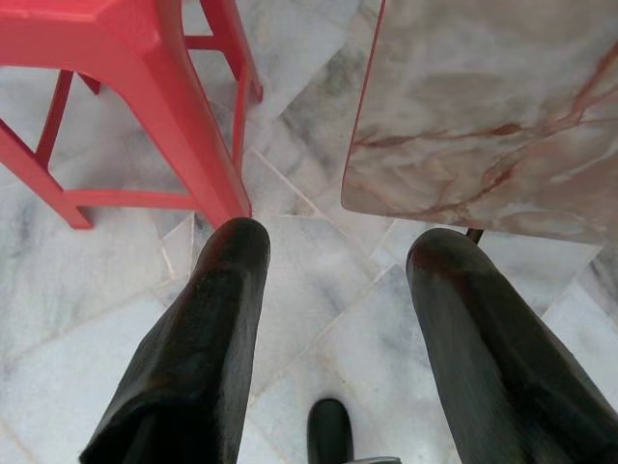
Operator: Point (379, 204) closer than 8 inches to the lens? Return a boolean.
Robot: false
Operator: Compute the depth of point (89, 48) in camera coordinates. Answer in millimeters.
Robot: About 325 millimeters from the camera.
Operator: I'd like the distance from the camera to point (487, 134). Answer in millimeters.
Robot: 310 millimeters from the camera.
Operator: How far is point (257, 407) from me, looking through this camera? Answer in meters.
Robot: Close to 0.632 meters.
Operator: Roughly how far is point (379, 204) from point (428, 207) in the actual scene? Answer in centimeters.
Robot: Just about 5.4 centimeters.
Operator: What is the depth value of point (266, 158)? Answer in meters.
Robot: Roughly 0.776 meters.
